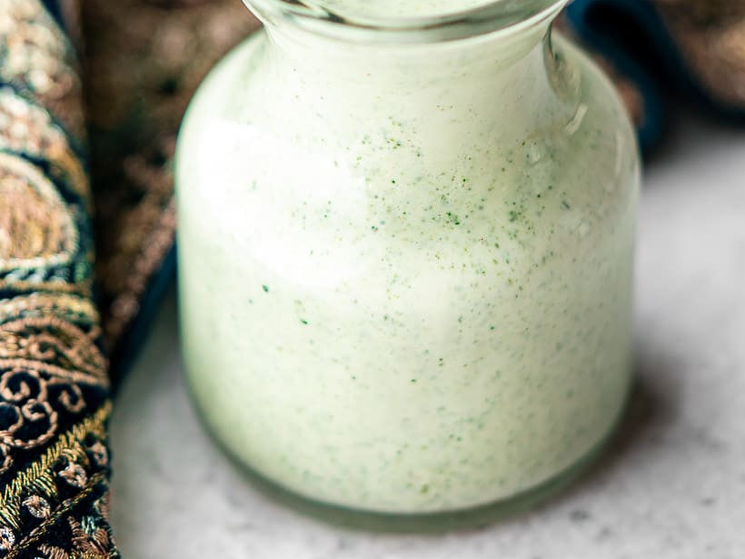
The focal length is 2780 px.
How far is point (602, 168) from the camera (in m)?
0.455
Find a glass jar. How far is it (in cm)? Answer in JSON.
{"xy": [405, 214], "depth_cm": 44.0}
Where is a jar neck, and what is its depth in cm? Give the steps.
Pixel: (419, 83)
Edge pixels: (268, 76), (552, 89)
Size in the image = sqrt((552 - 268)^2 + (89 - 76)^2) = 284 px
Physical size ≈ 4.5 cm
Depth = focal length * physical size / size in the image = 2780 * 4.5 / 284 = 44.0 cm
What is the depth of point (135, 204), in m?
0.516
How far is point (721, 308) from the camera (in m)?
0.520
